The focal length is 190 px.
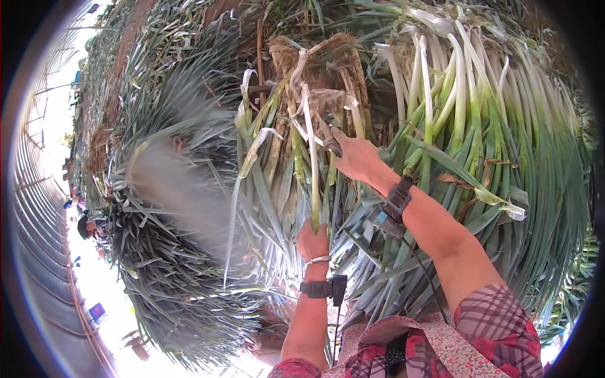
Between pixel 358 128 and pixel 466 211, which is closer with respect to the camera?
pixel 466 211

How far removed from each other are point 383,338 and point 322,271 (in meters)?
0.20

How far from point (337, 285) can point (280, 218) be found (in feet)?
1.01

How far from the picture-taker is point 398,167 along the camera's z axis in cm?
39.8

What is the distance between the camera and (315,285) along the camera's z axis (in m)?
0.36

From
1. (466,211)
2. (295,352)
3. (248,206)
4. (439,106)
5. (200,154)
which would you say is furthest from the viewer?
(200,154)

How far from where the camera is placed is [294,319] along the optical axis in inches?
12.86

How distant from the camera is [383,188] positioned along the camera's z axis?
0.996 ft

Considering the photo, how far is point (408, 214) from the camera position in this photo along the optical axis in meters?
0.28

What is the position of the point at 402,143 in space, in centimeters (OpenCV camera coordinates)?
(20.8, -11.5, 38.9)

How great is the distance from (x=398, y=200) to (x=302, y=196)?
349mm

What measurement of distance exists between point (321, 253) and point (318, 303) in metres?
0.11

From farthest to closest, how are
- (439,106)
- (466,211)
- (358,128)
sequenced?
(358,128) → (439,106) → (466,211)

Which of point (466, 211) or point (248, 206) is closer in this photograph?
point (466, 211)

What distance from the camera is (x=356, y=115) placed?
1.668ft

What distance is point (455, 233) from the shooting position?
22.2 centimetres

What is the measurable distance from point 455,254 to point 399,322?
154 millimetres

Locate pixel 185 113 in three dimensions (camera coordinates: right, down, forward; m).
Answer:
(-0.554, -0.363, 0.684)

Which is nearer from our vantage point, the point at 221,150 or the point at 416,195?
the point at 416,195

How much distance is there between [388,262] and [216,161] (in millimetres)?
795

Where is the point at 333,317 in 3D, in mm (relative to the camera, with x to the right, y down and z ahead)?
(169, 878, 1176)

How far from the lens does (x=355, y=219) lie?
525mm

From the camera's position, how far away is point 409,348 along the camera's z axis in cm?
19.2
